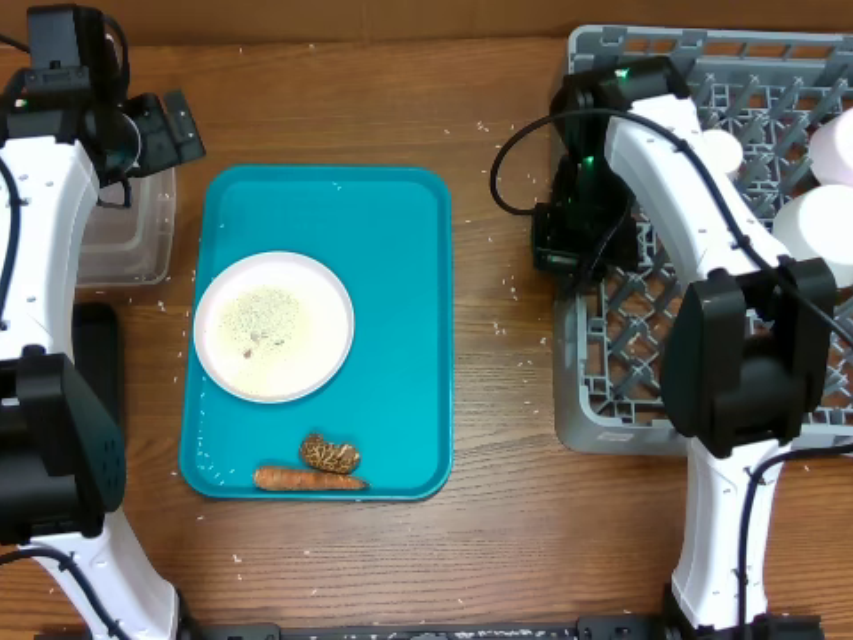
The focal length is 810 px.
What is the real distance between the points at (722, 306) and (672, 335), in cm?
5.7
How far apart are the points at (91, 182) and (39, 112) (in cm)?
5.9
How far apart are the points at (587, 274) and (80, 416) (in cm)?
50.2
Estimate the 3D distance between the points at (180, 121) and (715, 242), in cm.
49.1
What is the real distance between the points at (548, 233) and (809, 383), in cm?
30.1
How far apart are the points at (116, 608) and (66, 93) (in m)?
0.379
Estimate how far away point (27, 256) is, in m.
0.503
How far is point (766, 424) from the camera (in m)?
0.585
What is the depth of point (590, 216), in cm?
74.3
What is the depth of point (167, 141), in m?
0.752
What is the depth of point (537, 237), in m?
0.787
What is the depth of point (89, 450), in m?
0.481
